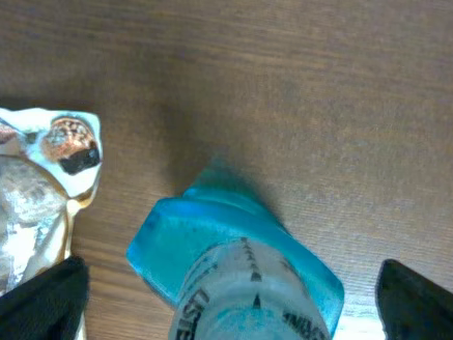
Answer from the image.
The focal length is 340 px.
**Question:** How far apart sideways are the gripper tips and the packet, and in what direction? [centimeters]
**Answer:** Looks like 14.2cm left.

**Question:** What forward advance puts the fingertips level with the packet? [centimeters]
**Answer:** 11.1cm more.

